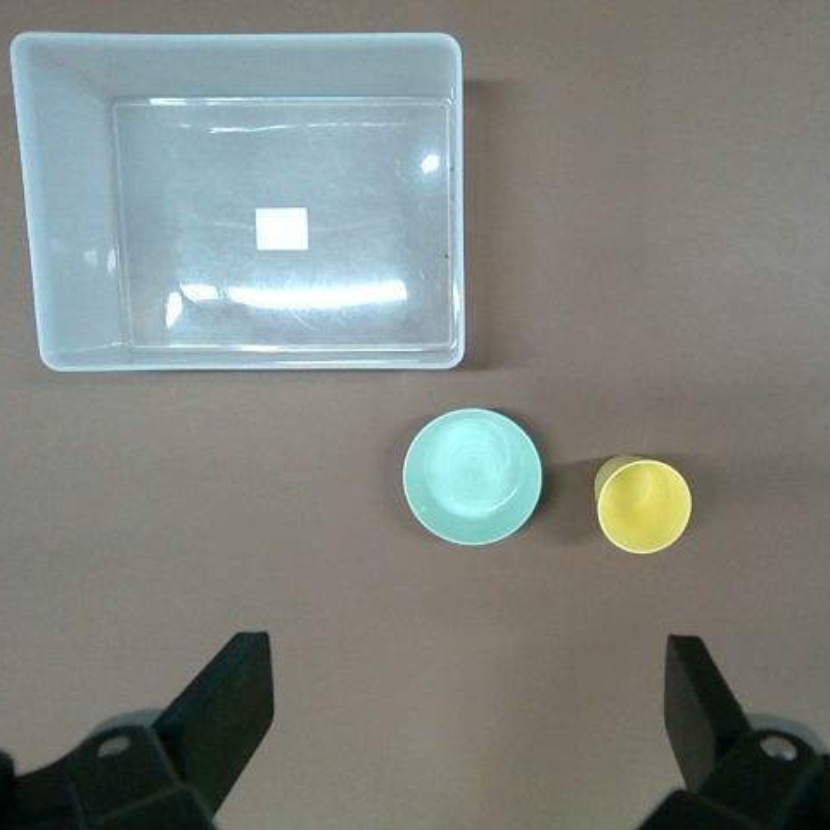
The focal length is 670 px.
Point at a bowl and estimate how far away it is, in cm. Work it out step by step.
Location: (472, 476)
Endpoints: (407, 498), (539, 454)
Size in pixels = sqrt((539 - 407)**2 + (498 - 454)**2) = 139 px
True size ~ 12.4 cm
Distance from the camera = focal length * true size / size in pixels = 670 * 12.4 / 139 = 59.8 cm
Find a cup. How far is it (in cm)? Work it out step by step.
Location: (644, 504)
Endpoints: (643, 459), (643, 554)
Size in pixels = 554 - 459 = 95 px
True size ~ 8.2 cm
Distance from the camera = focal length * true size / size in pixels = 670 * 8.2 / 95 = 57.8 cm
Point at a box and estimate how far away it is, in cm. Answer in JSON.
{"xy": [56, 320], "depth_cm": 51.2}
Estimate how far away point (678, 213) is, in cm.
59.5
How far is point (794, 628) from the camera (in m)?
0.647
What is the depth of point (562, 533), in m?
0.631
